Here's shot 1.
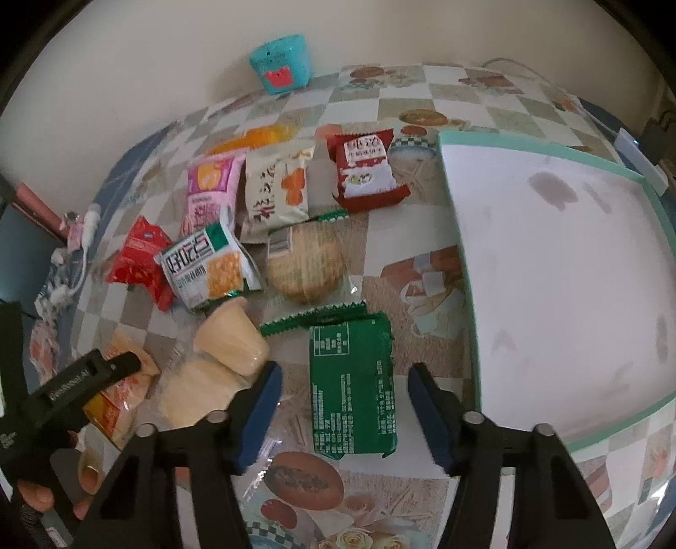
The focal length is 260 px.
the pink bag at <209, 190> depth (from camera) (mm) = 178
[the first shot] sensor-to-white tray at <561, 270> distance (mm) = 136
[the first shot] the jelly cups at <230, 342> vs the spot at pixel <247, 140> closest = jelly cups at <230, 342>
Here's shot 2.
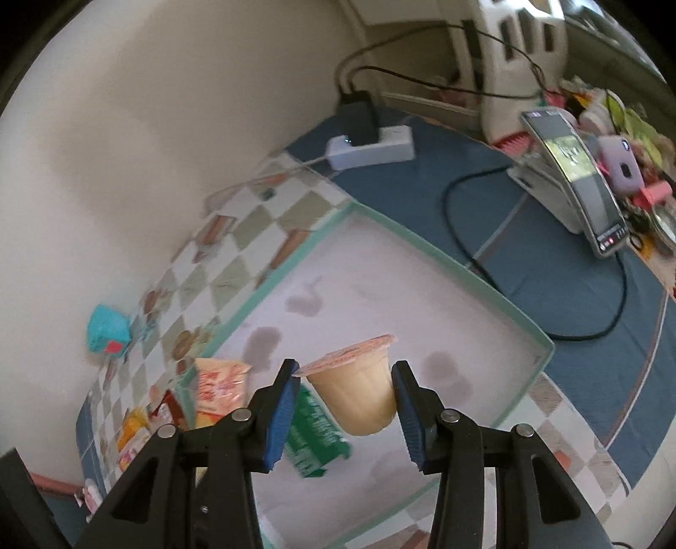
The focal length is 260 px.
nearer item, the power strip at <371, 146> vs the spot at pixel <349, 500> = spot at pixel <349, 500>
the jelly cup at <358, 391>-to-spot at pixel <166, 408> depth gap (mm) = 154
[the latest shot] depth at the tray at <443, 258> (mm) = 197
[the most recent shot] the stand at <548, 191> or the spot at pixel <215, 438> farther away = stand at <548, 191>
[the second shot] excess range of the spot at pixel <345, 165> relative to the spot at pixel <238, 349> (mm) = 56
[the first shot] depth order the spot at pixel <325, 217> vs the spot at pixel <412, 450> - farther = spot at pixel <325, 217>
